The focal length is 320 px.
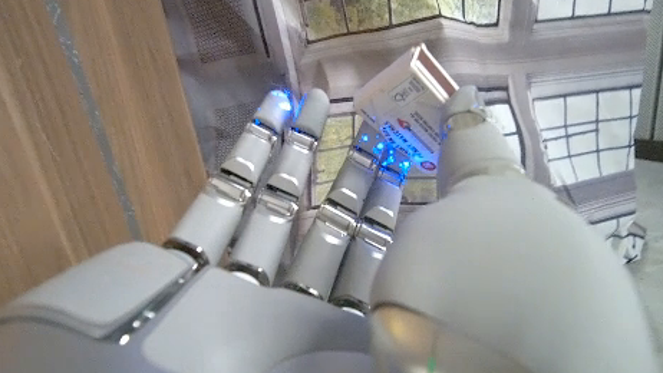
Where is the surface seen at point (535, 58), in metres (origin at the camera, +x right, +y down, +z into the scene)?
(0.349, -0.200, 0.572)

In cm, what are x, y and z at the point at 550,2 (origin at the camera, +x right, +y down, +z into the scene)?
(35.6, -27.5, 55.3)

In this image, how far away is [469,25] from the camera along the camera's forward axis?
521 millimetres

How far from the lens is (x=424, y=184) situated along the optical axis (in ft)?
1.781

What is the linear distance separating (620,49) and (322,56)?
0.528m

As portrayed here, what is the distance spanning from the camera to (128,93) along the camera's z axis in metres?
0.388

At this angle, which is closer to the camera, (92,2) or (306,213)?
(92,2)

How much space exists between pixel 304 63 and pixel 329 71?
1.70 inches

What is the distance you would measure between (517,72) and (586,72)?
0.139 m

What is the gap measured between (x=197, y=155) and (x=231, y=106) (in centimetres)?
10.2

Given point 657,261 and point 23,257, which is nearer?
point 23,257

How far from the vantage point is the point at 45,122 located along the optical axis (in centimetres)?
26.0

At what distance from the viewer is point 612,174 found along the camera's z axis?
0.649 meters

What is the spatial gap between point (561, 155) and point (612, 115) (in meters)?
0.125

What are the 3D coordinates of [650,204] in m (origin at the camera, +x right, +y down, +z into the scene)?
(0.935, 0.052, 0.957)

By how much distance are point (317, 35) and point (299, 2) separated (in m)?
0.051

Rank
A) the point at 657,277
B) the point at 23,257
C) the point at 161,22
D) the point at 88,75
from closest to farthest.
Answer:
1. the point at 23,257
2. the point at 88,75
3. the point at 161,22
4. the point at 657,277

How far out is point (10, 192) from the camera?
0.218 metres

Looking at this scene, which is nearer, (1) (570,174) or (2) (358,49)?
(2) (358,49)

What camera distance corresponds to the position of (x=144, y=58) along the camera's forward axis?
444 mm

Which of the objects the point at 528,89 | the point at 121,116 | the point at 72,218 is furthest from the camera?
the point at 528,89

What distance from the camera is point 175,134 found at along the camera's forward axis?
0.496 meters

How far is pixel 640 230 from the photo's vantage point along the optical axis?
0.688 metres
